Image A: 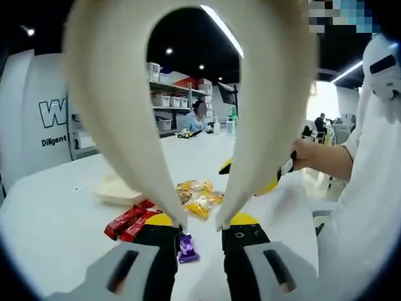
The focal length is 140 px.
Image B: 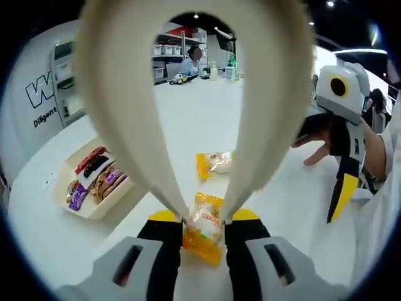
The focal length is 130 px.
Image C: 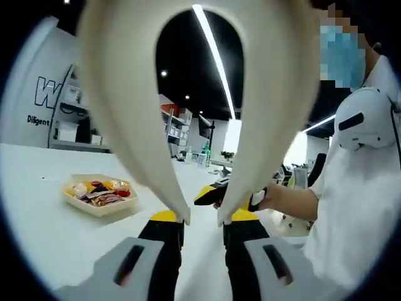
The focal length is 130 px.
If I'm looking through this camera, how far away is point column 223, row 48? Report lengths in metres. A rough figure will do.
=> 2.0 meters
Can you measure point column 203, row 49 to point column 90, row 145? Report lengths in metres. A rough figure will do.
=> 2.8 meters
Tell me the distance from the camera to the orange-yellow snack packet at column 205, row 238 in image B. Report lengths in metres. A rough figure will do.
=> 0.1 meters
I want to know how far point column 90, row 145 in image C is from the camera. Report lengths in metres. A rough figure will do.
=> 1.6 meters
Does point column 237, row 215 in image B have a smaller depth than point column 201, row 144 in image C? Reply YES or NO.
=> YES
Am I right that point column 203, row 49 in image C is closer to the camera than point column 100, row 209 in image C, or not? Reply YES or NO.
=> NO
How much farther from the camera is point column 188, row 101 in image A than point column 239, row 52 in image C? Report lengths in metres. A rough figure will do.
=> 1.6 meters
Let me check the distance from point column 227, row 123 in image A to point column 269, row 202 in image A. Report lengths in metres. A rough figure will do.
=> 1.1 meters
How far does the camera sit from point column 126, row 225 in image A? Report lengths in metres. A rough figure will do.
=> 0.2 meters
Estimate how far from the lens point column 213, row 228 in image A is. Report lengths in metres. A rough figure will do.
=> 0.2 meters
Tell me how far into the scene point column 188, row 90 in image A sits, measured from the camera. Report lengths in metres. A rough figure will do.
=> 3.6 meters
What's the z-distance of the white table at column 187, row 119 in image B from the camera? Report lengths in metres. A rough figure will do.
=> 0.3 meters
